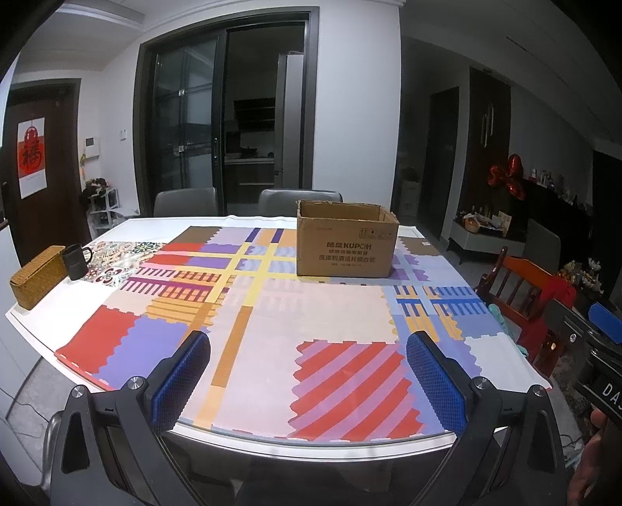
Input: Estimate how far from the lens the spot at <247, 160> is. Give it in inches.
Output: Approx. 132.3 in
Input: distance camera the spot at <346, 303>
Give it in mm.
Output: Approx. 494 mm
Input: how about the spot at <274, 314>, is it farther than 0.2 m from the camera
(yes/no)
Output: Yes
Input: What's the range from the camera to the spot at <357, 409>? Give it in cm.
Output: Approx. 27.9 cm
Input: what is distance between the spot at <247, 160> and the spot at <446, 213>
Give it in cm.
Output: Approx. 294.2 cm
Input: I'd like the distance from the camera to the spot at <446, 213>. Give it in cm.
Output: Approx. 266.0 cm
